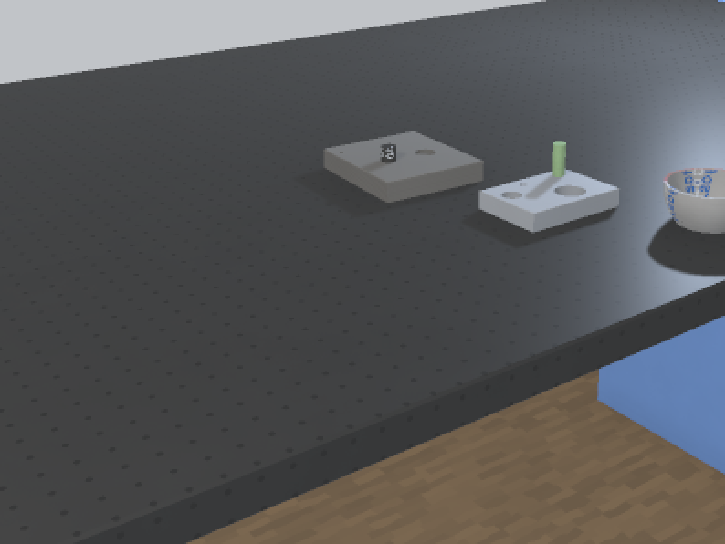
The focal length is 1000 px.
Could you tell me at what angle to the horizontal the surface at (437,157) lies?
about 2°
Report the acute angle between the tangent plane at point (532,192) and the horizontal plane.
about 1°
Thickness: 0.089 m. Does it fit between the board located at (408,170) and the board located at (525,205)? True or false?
false
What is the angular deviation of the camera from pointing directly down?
about 66°
